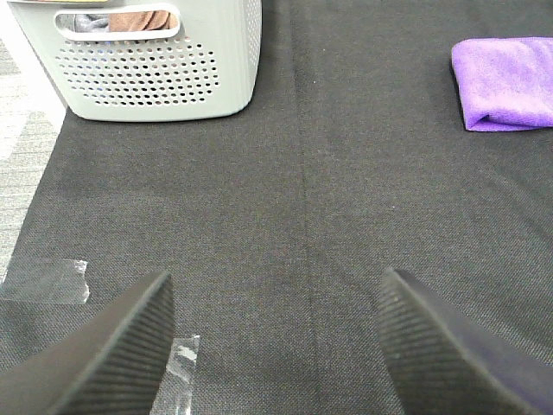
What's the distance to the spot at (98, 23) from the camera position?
around 14.5 inches
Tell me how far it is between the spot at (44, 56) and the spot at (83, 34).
around 2.0 inches
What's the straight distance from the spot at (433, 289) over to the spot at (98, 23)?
around 13.9 inches
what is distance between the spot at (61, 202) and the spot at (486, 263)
around 14.6 inches
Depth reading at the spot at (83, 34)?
around 14.5 inches
